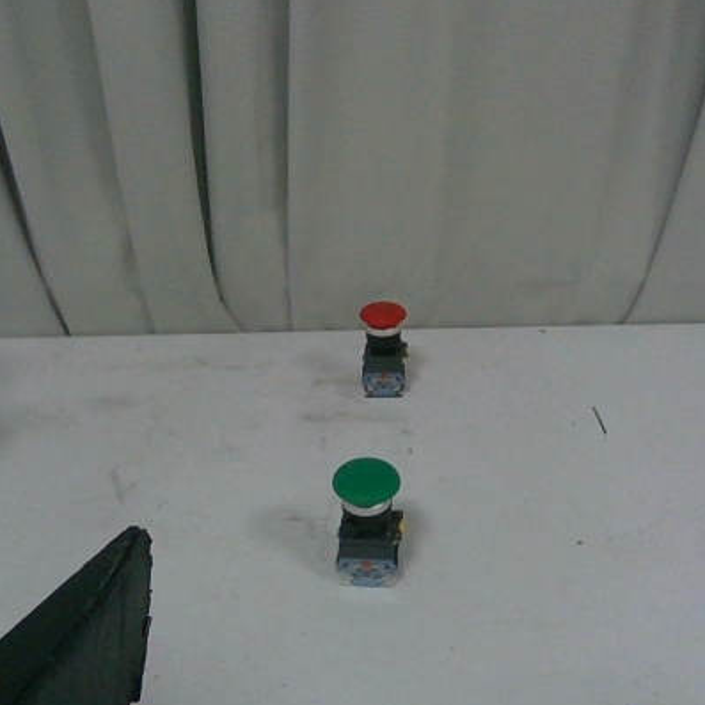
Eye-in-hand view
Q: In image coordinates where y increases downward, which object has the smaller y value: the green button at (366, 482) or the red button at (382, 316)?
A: the red button
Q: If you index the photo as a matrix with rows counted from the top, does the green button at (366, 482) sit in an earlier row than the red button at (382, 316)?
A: no
